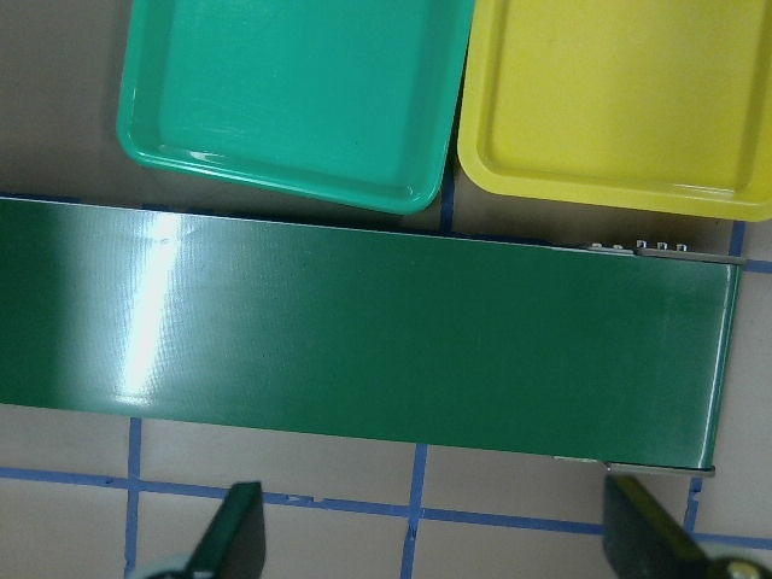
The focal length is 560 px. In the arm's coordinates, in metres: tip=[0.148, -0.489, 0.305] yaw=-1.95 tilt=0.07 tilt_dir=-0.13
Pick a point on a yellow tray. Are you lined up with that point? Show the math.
Yellow tray: at (618, 103)
Where the gripper would land: (412, 355)
Gap right in the picture ≈ 0.166 m
Gap up in the picture ≈ 0.188 m
Picture right, in the arm's axes = (cos(yaw), sin(yaw)) = (cos(-1.95), sin(-1.95)) = (-0.370, -0.929)
Picture up, in the arm's axes = (-sin(yaw), cos(yaw)) = (0.929, -0.370)
Move = gap right × picture right + gap up × picture up = 0.166 × (-0.370, -0.929) + 0.188 × (0.929, -0.370) = (0.113, -0.224) m
Target = tip + move = (0.148, -0.489) + (0.113, -0.224) = (0.261, -0.713) m
Distance to move = √(0.113² + (-0.224)²) = 0.251 m
Lined up (within 0.02 m)? 0.251 ≥ 0.02, so no
